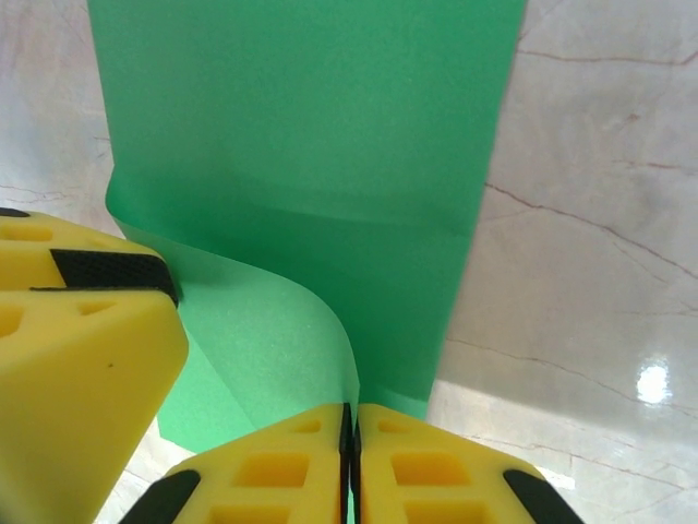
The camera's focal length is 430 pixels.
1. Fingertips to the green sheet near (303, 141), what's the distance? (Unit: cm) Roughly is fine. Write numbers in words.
Six centimetres
